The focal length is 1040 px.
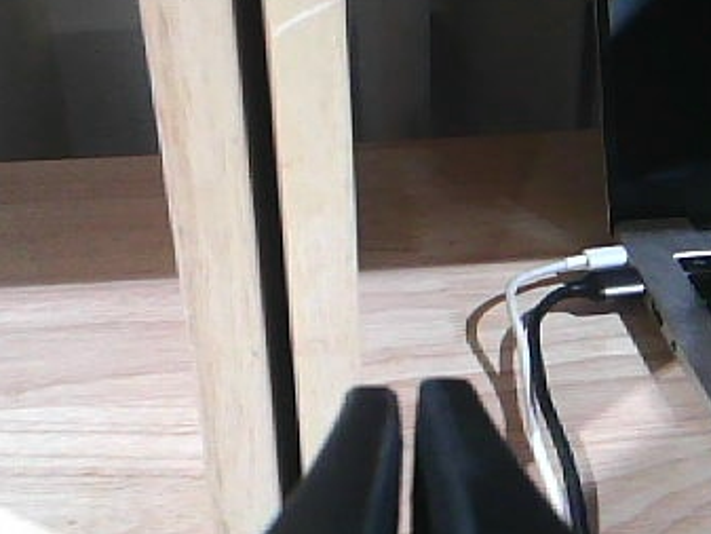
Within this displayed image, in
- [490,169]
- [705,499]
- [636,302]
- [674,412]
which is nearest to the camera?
[705,499]

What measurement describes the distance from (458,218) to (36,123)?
301 millimetres

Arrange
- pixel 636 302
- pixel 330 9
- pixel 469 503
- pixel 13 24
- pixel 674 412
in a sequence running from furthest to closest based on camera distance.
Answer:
pixel 13 24 → pixel 636 302 → pixel 674 412 → pixel 330 9 → pixel 469 503

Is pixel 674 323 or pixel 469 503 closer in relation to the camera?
pixel 469 503

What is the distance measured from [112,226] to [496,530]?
0.42 m

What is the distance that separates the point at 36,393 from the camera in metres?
0.38

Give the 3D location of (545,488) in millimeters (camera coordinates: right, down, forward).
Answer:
(58, 68, 324)

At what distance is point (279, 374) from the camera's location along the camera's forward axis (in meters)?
0.27

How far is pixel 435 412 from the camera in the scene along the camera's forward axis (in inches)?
4.26

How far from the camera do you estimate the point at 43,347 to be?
40.5cm

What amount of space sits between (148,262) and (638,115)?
0.717ft

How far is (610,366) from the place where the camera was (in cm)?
38.1

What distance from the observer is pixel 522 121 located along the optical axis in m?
0.64

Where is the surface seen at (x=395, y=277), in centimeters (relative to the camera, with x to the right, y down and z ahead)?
(1.7, 0.5, 44.0)

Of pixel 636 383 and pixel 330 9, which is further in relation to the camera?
pixel 636 383

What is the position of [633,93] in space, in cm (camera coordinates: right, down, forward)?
(11.8, -7.3, 43.2)

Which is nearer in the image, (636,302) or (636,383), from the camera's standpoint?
(636,383)

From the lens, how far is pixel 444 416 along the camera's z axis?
10.6 centimetres

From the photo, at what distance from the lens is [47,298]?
1.428ft

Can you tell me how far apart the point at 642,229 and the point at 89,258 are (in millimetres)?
238

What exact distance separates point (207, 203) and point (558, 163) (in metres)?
0.32

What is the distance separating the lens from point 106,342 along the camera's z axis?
40.6cm

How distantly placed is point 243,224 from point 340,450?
0.472 feet
